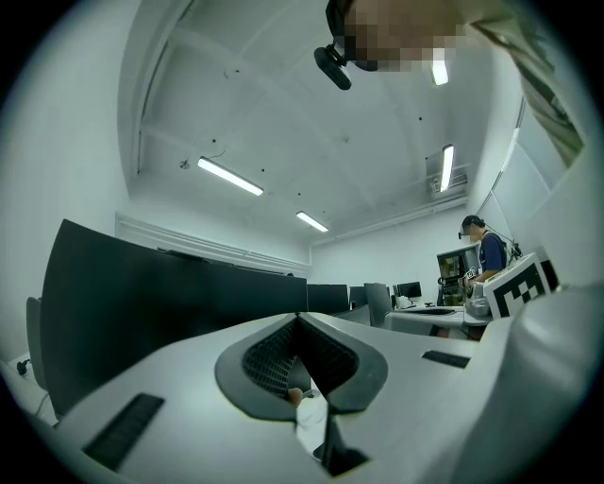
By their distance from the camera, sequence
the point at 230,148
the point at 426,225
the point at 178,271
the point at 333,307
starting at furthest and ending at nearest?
the point at 426,225
the point at 230,148
the point at 333,307
the point at 178,271

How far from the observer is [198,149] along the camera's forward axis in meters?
2.003

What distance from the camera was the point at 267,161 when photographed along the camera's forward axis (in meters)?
2.417

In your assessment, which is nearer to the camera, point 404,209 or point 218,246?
point 218,246

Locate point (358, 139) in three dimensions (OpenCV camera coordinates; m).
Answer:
(0.965, -1.749, 2.017)

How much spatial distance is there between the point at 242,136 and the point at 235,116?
349mm

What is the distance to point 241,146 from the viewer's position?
2.110 metres

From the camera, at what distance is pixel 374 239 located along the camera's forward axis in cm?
392.8

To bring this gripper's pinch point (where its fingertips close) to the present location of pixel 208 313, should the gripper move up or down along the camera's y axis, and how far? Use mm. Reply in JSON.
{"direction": "down", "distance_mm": 65}

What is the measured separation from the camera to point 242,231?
11.034ft

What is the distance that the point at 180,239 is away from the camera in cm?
227.6

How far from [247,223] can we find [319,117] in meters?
2.802

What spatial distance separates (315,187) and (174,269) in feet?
10.346

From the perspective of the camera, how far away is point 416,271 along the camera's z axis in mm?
3021

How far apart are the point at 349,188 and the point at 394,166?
1.053m

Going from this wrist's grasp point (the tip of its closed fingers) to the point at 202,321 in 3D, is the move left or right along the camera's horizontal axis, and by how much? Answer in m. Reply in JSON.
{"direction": "left", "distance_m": 0.168}

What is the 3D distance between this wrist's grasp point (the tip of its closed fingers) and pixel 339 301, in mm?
1124

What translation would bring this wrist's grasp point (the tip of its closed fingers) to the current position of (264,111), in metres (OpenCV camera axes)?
(-0.543, -1.985, 1.511)

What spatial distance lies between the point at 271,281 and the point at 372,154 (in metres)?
2.924

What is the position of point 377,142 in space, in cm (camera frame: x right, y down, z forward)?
(132.4, -175.2, 201.9)

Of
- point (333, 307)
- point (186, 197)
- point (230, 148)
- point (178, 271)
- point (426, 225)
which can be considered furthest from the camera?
point (426, 225)

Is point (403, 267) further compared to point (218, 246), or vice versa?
point (403, 267)

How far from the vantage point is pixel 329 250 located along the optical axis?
15.358 feet

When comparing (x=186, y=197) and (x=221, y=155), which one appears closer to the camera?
(x=221, y=155)

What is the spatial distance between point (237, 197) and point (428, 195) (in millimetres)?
4900

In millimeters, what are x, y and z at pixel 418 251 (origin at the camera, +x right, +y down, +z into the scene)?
(3070, 248, 3116)

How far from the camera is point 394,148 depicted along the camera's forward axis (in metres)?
2.070
